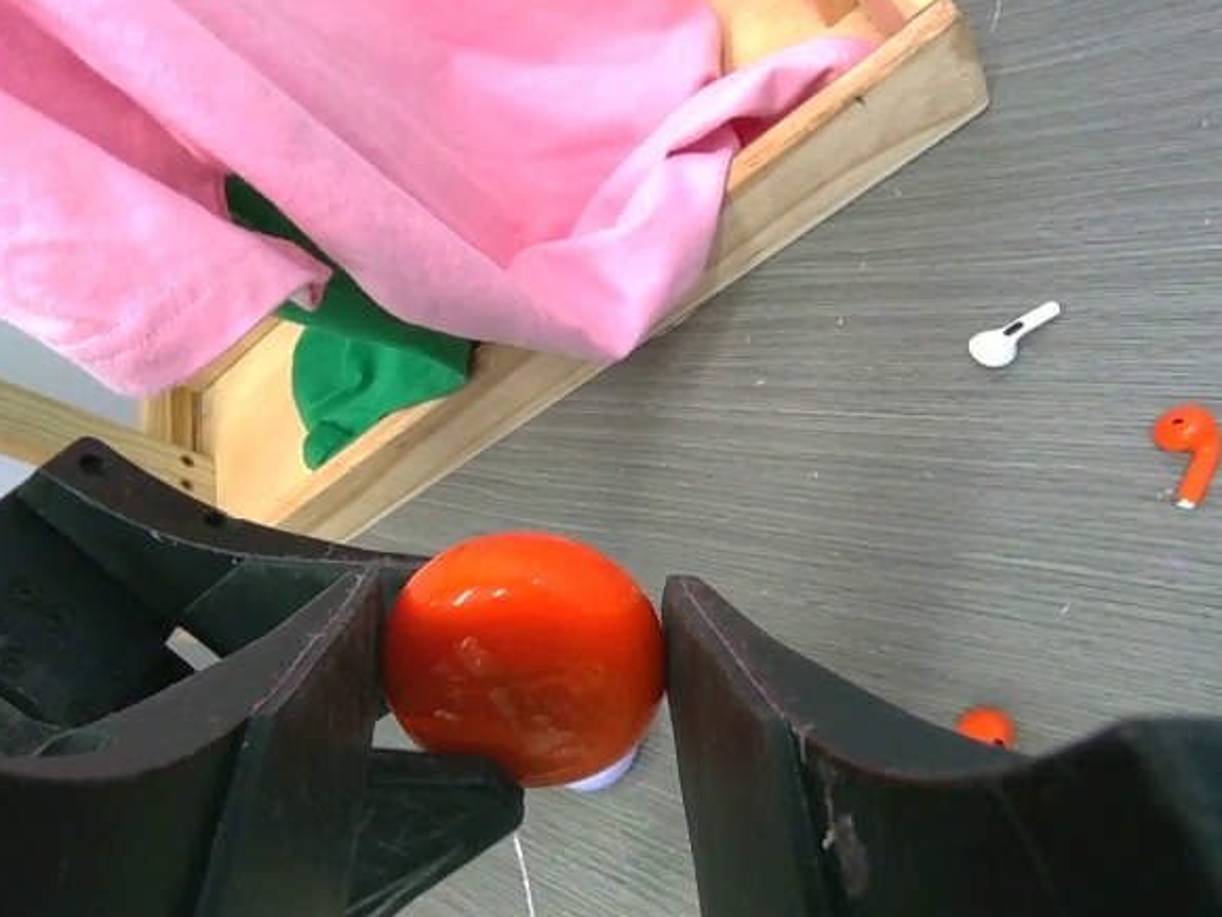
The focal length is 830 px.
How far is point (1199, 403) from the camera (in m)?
0.268
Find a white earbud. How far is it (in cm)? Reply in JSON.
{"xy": [995, 346], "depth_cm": 30.4}
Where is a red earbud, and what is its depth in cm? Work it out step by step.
Location: (1187, 431)
Edge pixels: (1177, 410), (1205, 490)
Span in the image = √((1205 − 1177)² + (490 − 410)²) = 85 px
Physical span ≈ 2.6 cm
Distance = focal length × physical span / span in the image = 830 × 2.6 / 85 = 25.4 cm
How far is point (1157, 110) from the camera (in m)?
0.305
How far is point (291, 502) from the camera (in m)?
0.478
